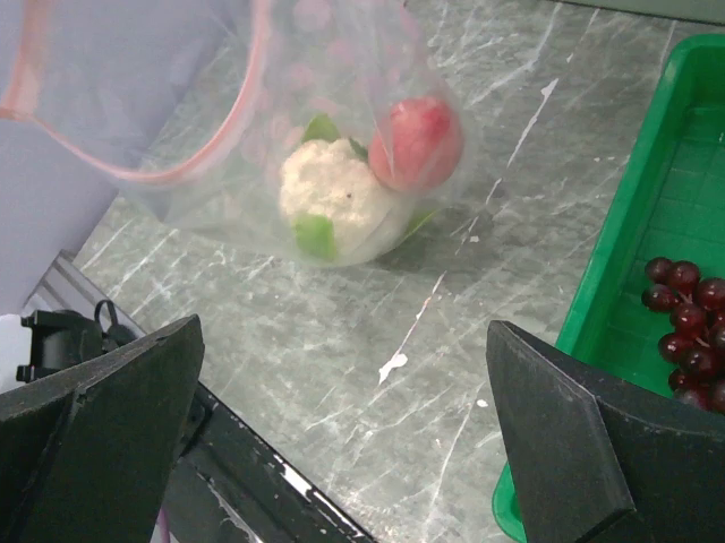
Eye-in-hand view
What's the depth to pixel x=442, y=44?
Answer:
539 millimetres
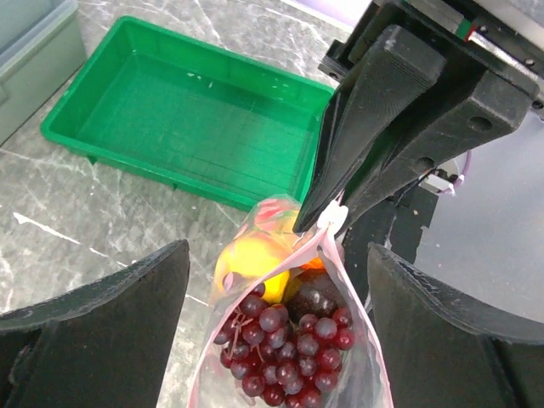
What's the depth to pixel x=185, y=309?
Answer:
495 millimetres
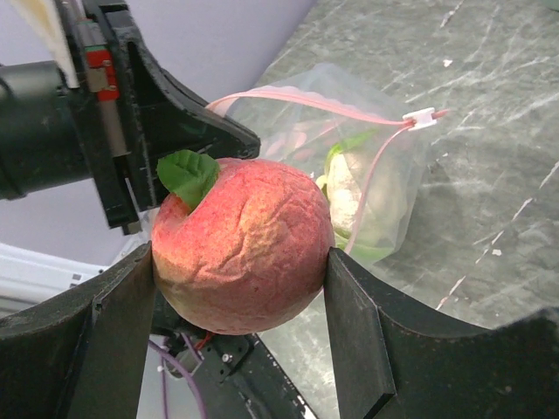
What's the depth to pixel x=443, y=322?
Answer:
76 millimetres
